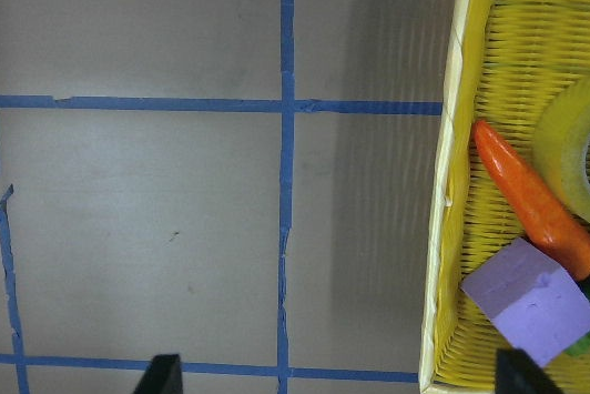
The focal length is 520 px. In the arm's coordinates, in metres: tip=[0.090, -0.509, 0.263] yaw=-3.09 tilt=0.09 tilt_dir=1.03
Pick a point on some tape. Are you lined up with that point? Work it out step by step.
Tape: at (567, 125)
Spot straight below the gripper: (329, 192)
Gap right in the image: about 0.162 m
Gap up in the image: about 0.055 m
Image right, in the arm's axes = (cos(yaw), sin(yaw)) = (cos(-3.09), sin(-3.09)) = (-0.999, -0.052)
Image up, in the arm's axes = (-sin(yaw), cos(yaw)) = (0.052, -0.999)
Move = gap right * image right + gap up * image up = 0.162 * (-0.999, -0.052) + 0.055 * (0.052, -0.999) = (-0.159, -0.063) m
Target = tip + move = (0.090, -0.509) + (-0.159, -0.063) = (-0.069, -0.572) m
Distance to move = sqrt((-0.159)^2 + (-0.063)^2) = 0.171 m
Lined up (within 0.02 m)? 0.171 >= 0.02, so no
